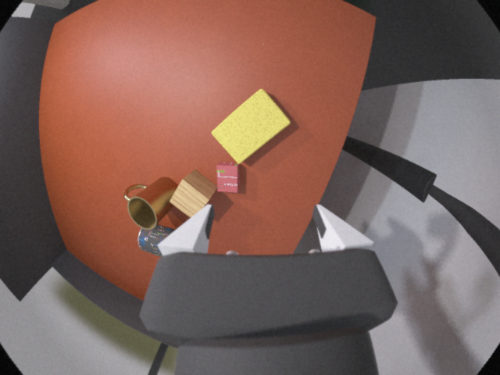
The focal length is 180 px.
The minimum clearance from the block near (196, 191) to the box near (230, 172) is 5 mm.
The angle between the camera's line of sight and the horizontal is 66°.
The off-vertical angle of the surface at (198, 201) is 90°.
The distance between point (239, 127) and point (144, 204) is 247 mm.
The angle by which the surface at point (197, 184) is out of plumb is 1°.
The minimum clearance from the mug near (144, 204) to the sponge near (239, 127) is 140 mm.
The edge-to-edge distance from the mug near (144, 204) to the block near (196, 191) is 6 mm.
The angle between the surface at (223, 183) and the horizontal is 0°.
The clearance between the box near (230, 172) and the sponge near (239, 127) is 6 mm.
